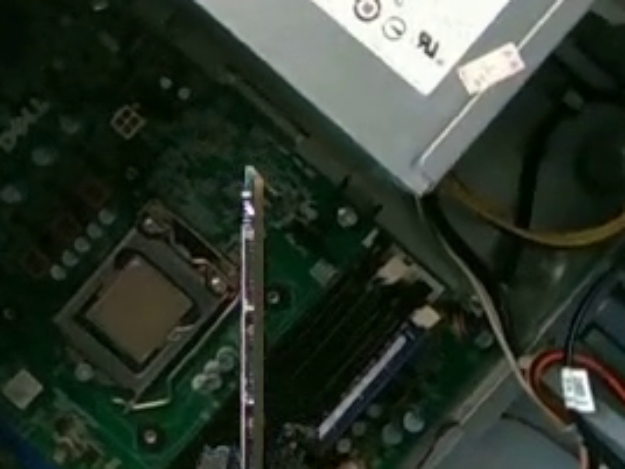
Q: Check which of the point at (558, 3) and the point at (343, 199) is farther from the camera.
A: point at (343, 199)
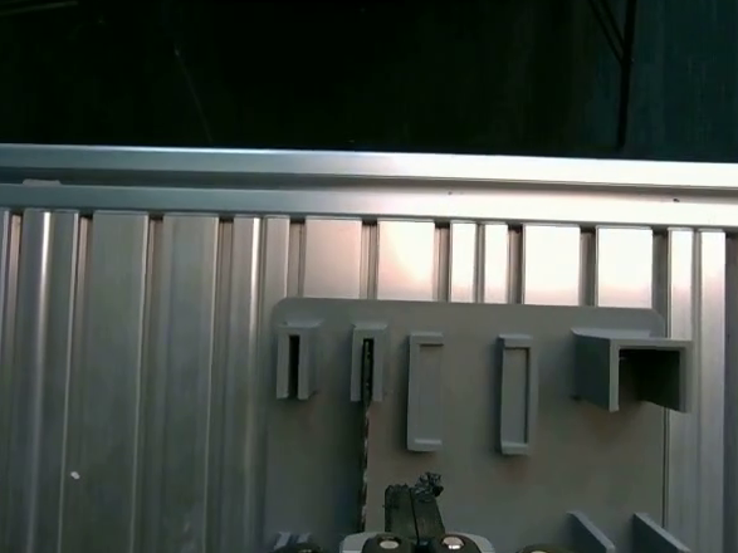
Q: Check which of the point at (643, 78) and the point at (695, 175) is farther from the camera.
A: point at (643, 78)
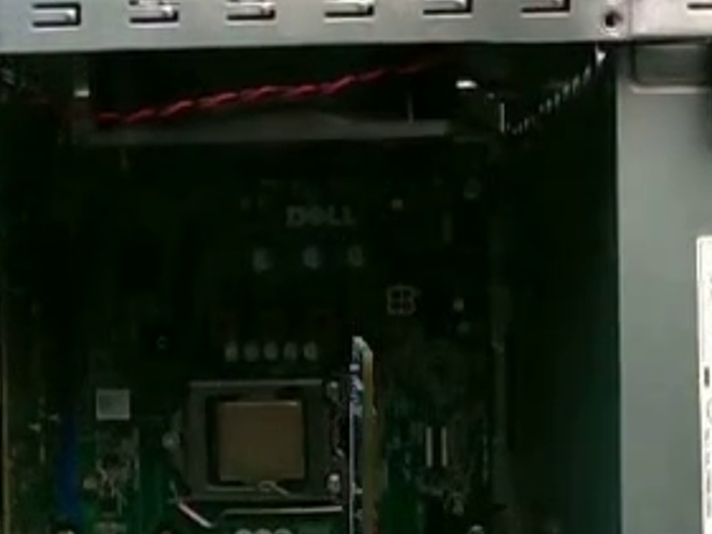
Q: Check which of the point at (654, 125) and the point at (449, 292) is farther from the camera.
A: point at (449, 292)
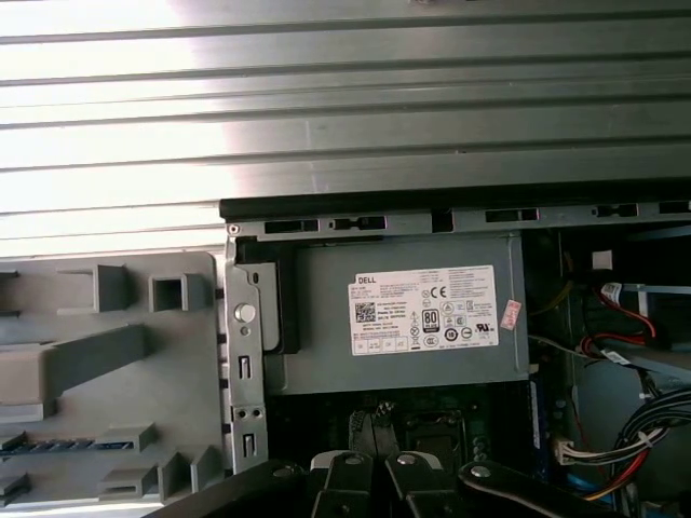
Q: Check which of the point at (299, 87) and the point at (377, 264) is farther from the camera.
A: point at (299, 87)
